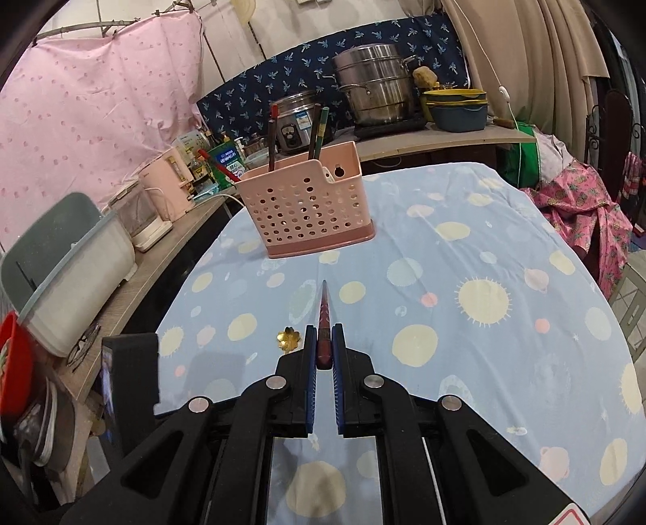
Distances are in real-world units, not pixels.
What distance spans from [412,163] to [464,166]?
0.266m

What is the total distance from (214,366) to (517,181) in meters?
1.074

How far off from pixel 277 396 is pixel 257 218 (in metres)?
0.349

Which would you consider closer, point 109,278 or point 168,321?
point 168,321

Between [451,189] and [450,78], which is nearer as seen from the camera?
[451,189]

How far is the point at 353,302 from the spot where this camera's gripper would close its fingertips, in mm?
171

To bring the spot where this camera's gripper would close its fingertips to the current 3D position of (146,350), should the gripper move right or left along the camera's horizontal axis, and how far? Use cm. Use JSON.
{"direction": "left", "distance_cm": 9.8}

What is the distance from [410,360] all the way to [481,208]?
0.299 m

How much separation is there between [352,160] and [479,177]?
305 mm

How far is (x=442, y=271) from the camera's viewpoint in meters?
0.285

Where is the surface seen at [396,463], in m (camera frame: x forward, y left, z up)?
(0.045, -0.017, -0.046)

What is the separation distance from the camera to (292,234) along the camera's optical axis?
39.3cm

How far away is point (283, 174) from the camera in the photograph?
1.062 feet

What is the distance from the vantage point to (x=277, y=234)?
1.301 ft

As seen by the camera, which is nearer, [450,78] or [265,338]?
[265,338]

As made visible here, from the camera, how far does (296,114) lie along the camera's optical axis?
2.860 ft

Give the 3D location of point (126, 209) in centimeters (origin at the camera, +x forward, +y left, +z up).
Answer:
(67.9, 72.2, 22.7)

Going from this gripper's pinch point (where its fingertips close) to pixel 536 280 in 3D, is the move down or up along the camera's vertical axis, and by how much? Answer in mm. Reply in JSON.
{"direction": "up", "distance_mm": 26}

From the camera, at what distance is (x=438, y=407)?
2.54 inches

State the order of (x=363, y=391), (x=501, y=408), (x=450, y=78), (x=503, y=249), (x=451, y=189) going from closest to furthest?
(x=363, y=391)
(x=501, y=408)
(x=503, y=249)
(x=451, y=189)
(x=450, y=78)

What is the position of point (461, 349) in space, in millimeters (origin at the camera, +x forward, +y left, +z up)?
(206, -131, -74)

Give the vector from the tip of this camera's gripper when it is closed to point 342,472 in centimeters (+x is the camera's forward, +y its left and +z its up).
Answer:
(2.6, -1.4, -12.8)

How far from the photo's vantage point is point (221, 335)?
12.68 inches

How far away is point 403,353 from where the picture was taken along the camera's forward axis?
226mm

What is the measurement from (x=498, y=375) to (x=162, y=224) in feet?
3.018

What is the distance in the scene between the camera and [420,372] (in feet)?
0.675

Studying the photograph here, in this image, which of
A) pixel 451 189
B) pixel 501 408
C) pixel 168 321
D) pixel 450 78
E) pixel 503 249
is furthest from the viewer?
pixel 450 78
